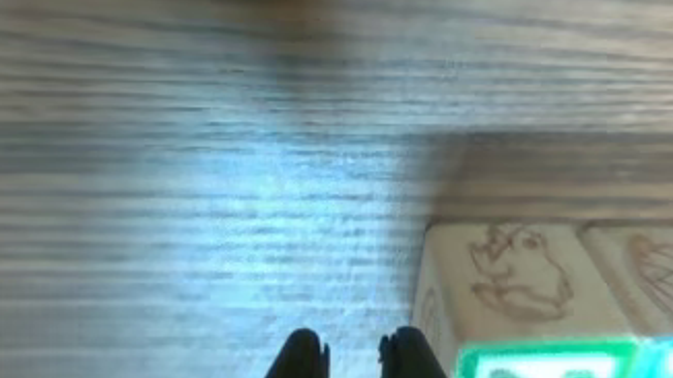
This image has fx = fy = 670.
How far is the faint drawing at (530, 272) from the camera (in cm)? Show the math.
Actual span: about 1.6 cm
Edge pixels: (479, 272), (564, 272)
Apparent span = 564 - 479 = 85 px
Depth = focal length * actual span / apparent span = 670 * 1.6 / 85 = 12.6 cm
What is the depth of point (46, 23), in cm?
10.8
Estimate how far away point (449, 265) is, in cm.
12.1
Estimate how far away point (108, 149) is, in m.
0.119
